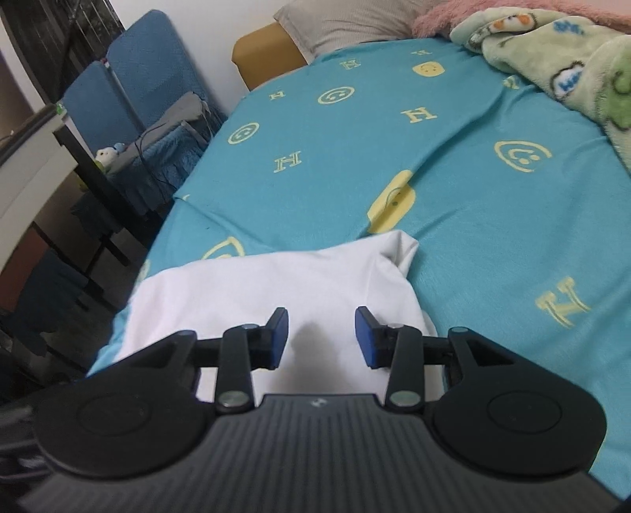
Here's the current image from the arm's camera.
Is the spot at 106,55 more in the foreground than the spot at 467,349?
nope
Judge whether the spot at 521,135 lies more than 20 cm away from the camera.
yep
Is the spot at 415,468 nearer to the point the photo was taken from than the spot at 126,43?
yep
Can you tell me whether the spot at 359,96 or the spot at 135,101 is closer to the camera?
the spot at 359,96
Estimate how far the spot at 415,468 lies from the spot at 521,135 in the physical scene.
approx. 39.8 cm
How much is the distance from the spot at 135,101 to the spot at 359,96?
approx. 113.2 cm
